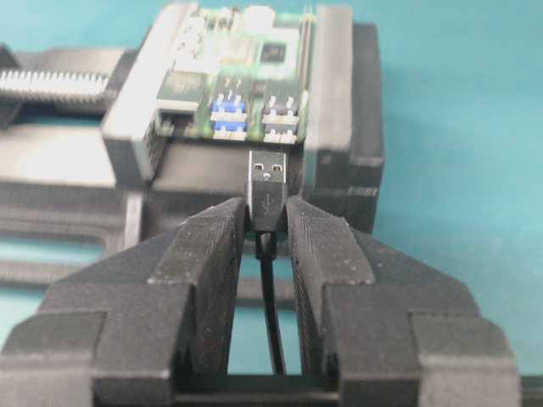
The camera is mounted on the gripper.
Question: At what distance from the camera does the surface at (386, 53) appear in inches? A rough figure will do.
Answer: 13 inches.

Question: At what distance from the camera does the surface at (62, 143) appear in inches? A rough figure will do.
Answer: 9 inches.

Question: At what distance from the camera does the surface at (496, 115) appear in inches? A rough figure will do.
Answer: 11 inches.

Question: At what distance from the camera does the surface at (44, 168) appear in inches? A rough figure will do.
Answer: 8 inches.

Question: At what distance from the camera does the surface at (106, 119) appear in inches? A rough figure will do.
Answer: 8 inches.

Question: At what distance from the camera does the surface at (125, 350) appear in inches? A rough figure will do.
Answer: 3 inches.

